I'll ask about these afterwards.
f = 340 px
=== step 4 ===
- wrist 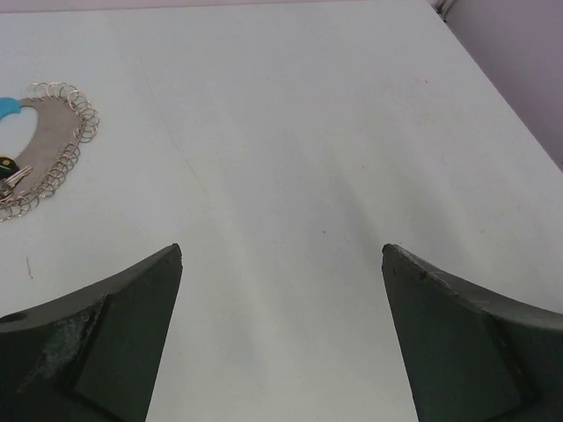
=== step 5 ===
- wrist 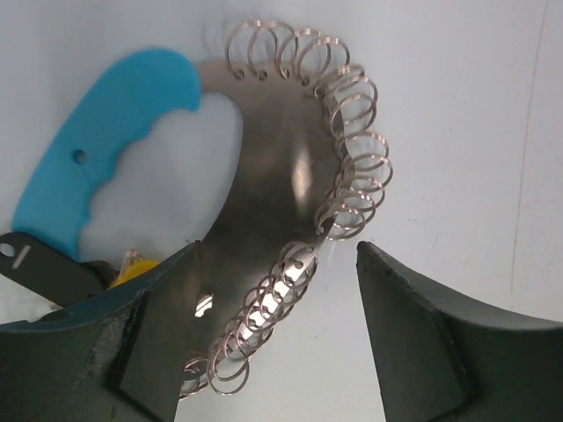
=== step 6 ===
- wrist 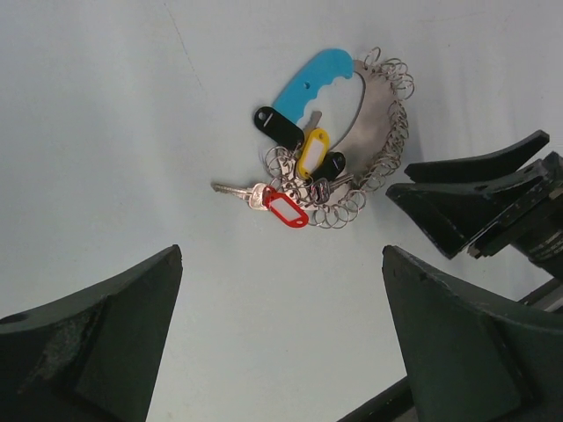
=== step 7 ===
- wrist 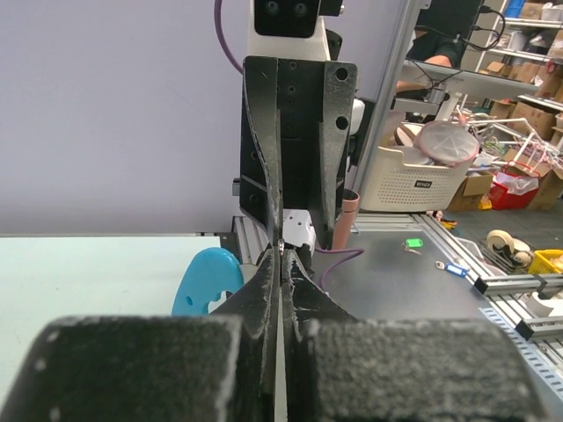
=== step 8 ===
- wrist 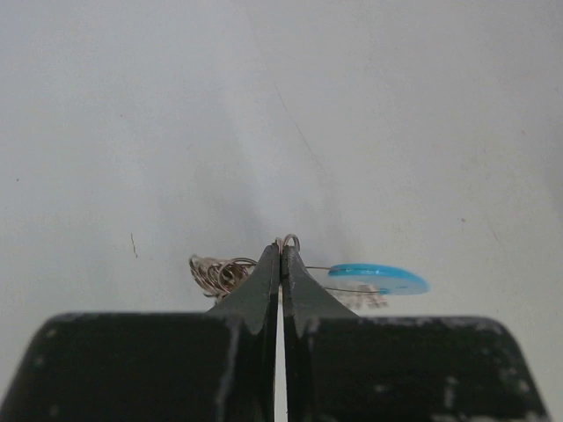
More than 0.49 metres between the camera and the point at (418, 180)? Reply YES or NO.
NO

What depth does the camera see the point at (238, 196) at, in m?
about 0.349 metres

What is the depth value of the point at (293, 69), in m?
about 0.393 metres

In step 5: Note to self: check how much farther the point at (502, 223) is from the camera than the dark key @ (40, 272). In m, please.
about 0.038 metres

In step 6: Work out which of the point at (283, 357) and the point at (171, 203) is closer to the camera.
the point at (171, 203)

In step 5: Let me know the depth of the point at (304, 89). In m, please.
about 0.150 metres

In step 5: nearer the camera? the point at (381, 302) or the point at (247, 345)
the point at (381, 302)

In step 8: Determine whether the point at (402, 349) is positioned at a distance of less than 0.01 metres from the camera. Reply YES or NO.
NO

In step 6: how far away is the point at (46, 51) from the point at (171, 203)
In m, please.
about 0.127 metres

